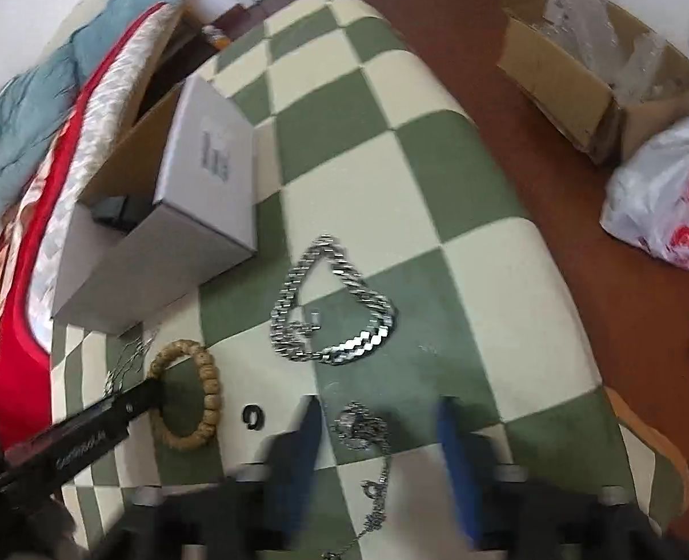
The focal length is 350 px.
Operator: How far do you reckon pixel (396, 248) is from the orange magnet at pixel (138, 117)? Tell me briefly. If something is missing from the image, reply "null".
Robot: null
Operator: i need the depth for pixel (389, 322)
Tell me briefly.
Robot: 0.15 m from the camera.
